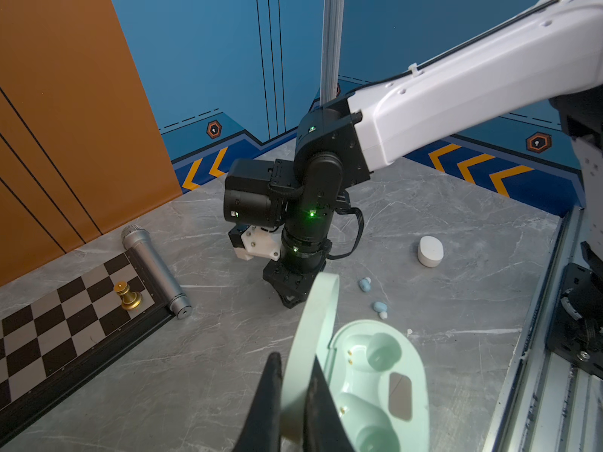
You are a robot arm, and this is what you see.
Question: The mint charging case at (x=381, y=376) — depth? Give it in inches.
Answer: Its depth is about 3.9 in.

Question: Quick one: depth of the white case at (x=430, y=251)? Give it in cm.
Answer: 48.4 cm from the camera.

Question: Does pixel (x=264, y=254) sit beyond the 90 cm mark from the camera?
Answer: no

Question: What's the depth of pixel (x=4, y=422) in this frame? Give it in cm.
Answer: About 29.4 cm from the camera.

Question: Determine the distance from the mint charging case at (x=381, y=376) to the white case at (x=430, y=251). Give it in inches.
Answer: ~17.2 in

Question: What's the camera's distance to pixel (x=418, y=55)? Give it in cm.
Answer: Maybe 67.9 cm.

